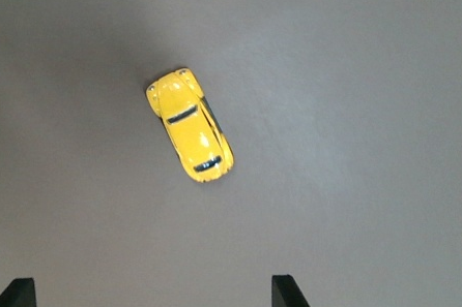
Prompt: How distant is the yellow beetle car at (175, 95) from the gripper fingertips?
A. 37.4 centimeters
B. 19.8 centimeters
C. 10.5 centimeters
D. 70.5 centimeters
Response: B.

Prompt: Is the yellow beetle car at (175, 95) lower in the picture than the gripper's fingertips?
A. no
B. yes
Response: A.

